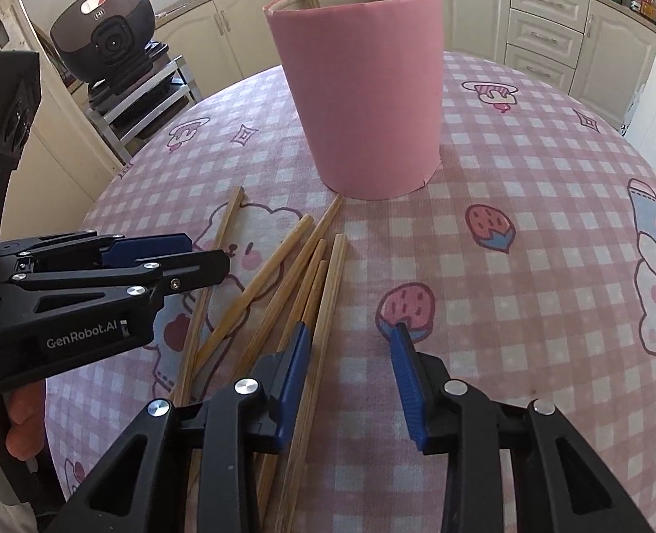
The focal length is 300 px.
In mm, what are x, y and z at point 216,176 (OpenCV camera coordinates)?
(-84, -66, 206)

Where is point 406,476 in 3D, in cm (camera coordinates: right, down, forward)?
(3.0, 8.5, 9.6)

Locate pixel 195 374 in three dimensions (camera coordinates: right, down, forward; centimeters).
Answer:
(-6.7, 5.5, 13.4)

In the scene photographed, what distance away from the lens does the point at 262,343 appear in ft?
0.437

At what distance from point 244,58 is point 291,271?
5.624ft

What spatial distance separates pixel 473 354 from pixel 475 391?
0.046 metres

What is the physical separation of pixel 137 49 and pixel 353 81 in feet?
2.681

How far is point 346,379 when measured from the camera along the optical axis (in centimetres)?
12.1

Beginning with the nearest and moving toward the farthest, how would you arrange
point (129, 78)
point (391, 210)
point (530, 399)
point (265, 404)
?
point (265, 404) < point (530, 399) < point (391, 210) < point (129, 78)

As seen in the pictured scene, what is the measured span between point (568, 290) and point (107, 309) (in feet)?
0.620

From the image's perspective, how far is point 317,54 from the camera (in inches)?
3.69

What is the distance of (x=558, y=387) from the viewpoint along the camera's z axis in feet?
0.312

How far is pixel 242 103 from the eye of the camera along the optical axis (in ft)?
0.847

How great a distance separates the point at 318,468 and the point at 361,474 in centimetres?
1.8

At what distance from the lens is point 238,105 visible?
0.259 meters

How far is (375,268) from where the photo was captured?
0.471ft

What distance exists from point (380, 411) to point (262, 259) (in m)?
0.097

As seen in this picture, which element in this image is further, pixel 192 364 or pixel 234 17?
pixel 234 17

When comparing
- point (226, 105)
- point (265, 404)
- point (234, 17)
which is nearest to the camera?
point (265, 404)

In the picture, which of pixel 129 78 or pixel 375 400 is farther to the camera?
pixel 129 78

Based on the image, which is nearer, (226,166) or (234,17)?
(226,166)

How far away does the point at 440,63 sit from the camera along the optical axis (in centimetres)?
10.4

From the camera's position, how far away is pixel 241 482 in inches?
1.81
